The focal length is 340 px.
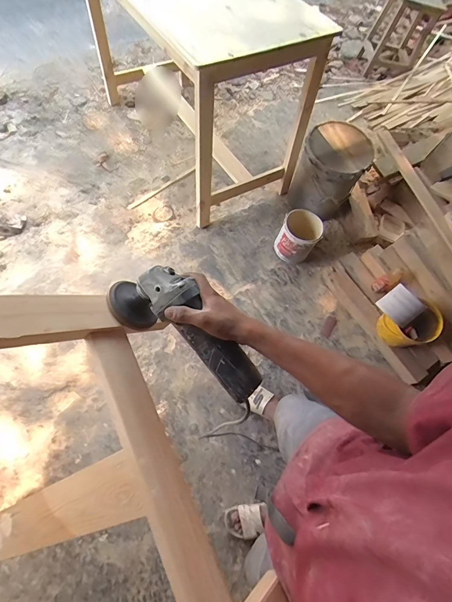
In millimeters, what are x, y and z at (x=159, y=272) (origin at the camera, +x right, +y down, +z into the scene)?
(-106, -46, 538)

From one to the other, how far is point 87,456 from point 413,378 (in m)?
1.385

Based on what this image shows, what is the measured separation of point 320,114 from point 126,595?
2.511 meters

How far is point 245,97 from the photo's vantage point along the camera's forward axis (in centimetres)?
227.2

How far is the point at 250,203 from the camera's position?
5.798 ft

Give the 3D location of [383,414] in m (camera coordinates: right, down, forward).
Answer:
(0.195, 0.141, 0.416)

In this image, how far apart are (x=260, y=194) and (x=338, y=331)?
80.2 centimetres

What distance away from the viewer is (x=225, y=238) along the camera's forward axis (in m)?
1.686

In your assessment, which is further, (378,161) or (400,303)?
(378,161)

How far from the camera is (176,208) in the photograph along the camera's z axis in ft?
5.749

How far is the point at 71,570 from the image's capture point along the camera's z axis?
3.759 ft

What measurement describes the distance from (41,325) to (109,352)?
106 millimetres

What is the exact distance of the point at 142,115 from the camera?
2179 mm

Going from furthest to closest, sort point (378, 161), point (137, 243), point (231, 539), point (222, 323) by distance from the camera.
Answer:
point (378, 161)
point (137, 243)
point (231, 539)
point (222, 323)

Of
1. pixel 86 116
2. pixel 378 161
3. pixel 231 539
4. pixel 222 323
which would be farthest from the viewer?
pixel 86 116

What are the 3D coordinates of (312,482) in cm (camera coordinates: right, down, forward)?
(12.9, 27.1, 50.2)

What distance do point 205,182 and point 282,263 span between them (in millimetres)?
519

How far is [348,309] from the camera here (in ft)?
5.181

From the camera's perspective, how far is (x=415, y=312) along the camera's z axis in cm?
125.0

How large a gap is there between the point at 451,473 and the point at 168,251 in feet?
4.836

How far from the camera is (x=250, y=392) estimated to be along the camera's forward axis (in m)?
0.524

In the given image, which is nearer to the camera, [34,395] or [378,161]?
[34,395]

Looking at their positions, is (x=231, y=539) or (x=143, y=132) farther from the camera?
(x=143, y=132)
